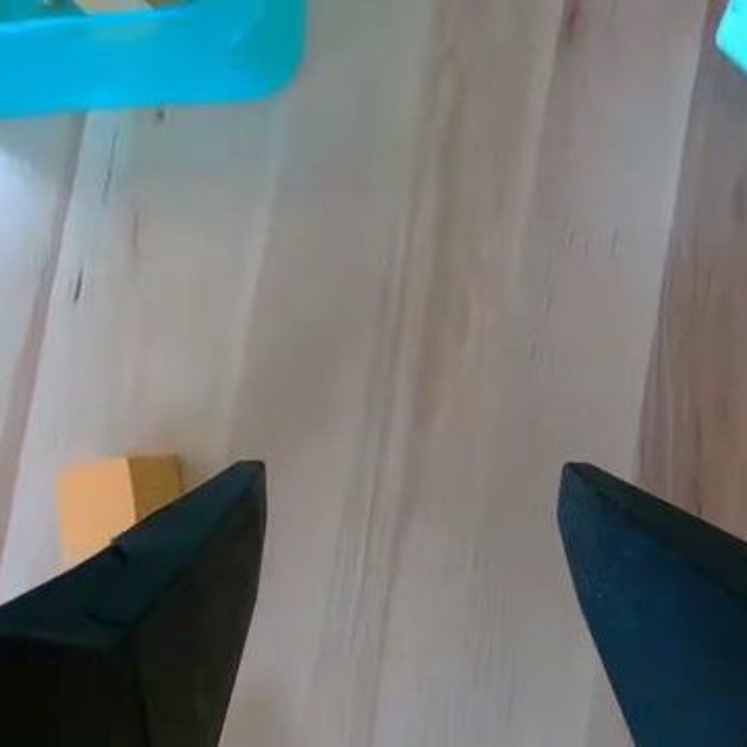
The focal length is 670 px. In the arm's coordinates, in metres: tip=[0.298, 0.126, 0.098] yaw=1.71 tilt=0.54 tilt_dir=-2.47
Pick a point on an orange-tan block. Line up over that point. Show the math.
Orange-tan block: at (113, 505)
Where the gripper would land: (498, 475)
Gap right in the picture ≈ -0.120 m
Gap up in the picture ≈ -0.009 m
Picture right, in the arm's axes = (cos(yaw), sin(yaw)) = (cos(1.71), sin(1.71)) = (-0.139, 0.990)
Picture up, in the arm's axes = (-sin(yaw), cos(yaw)) = (-0.990, -0.139)
Move = gap right · picture right + gap up · picture up = -0.120 · (-0.139, 0.990) + (-0.009) · (-0.990, -0.139) = (0.026, -0.118) m
Goal = tip + move = (0.298, 0.126) + (0.026, -0.118) = (0.324, 0.008) m
Distance to move = √(0.026² + (-0.118)²) = 0.121 m
Lined up already (within 0.02 m)? 0.121 ≥ 0.02, so no
